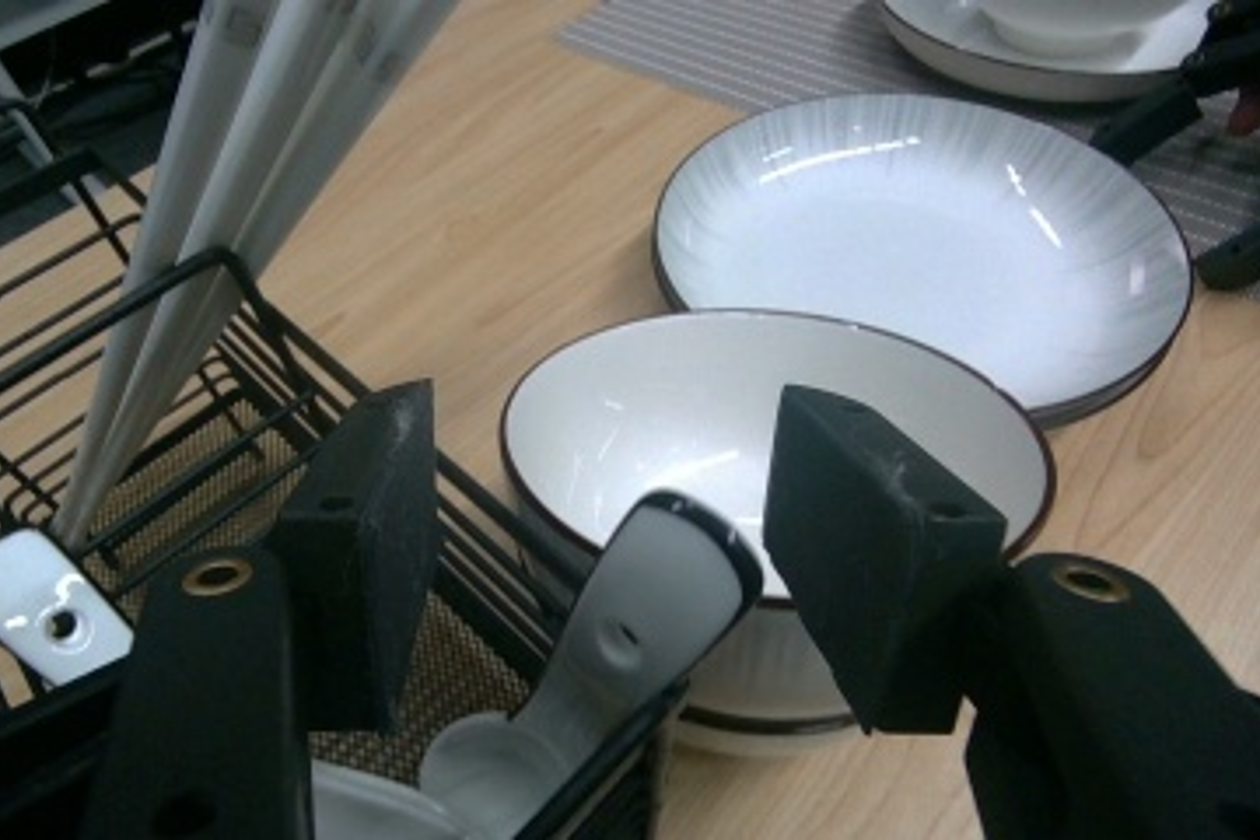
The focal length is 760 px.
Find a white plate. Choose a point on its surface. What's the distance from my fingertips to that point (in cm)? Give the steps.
Where the fingertips would meet: pixel (600, 471), depth ~ 11.4 cm
White plate: pixel (918, 218), depth ~ 31.7 cm
Forward = object depth - fingertip depth = 31.7 - 11.4 = 20.3 cm
Right of the fingertips ~ 15.1 cm
Down from the fingertips ~ -9.3 cm
Straight-line distance = sqrt(forward**2 + right**2 + down**2) = sqrt(20.3**2 + 15.1**2 + (-9.3)**2) = 27.0 cm
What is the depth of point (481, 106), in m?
0.44
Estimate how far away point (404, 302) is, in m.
0.34
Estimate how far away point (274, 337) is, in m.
0.15
